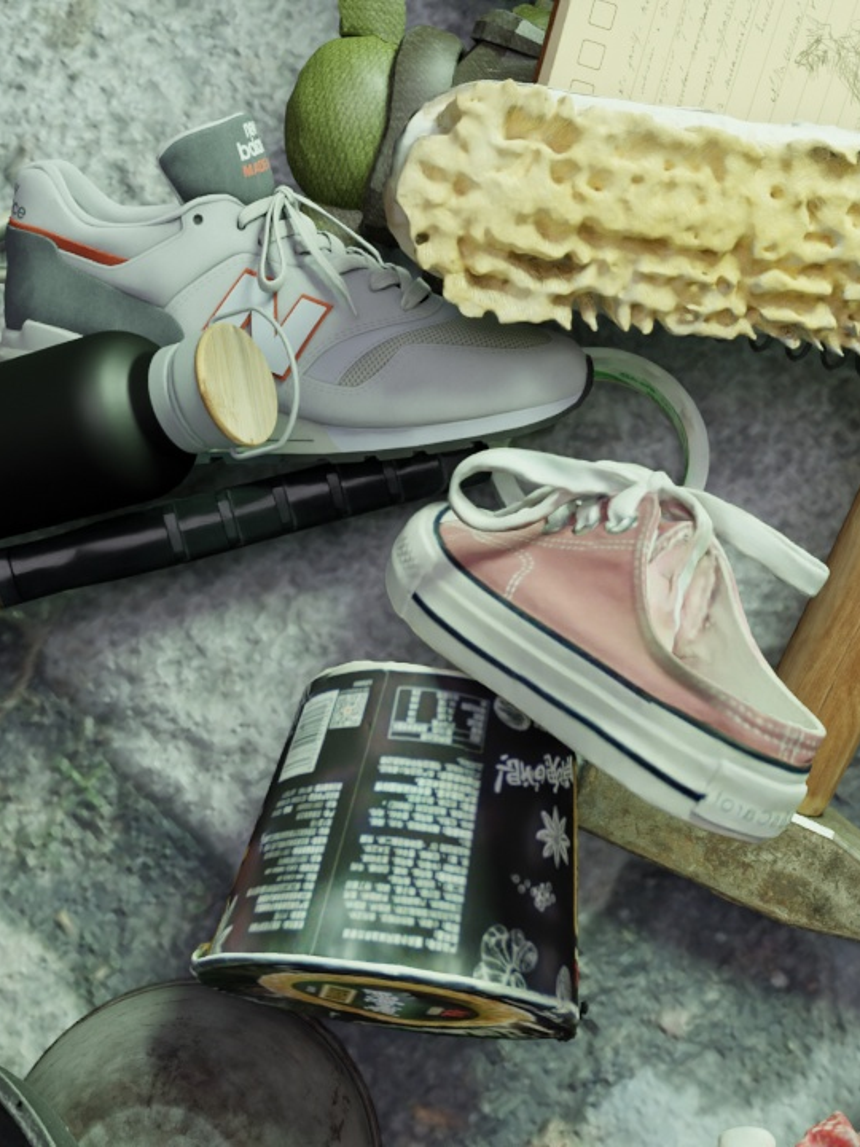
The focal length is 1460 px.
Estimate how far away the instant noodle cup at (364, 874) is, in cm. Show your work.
Edges: (191, 963), (579, 966)
Actual size ≈ 14.0 cm
Apparent size = √((579 − 191)² + (966 − 963)²) = 388 px
Depth = focal length × actual size ÷ apparent size = 1460 × 14.0 ÷ 388 = 52.7 cm
